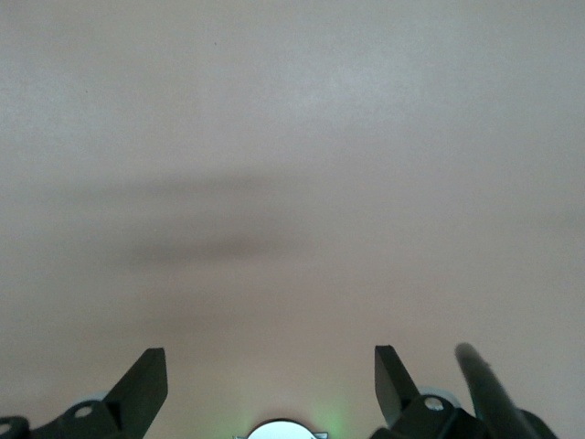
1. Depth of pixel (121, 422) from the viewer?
11.3 cm
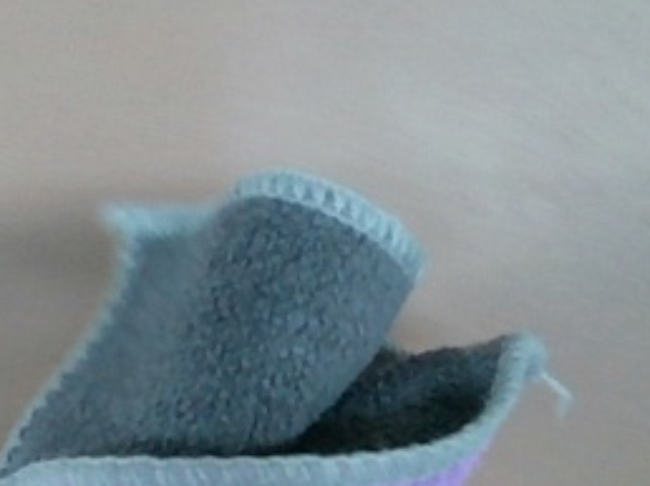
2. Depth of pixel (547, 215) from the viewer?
33.9 cm
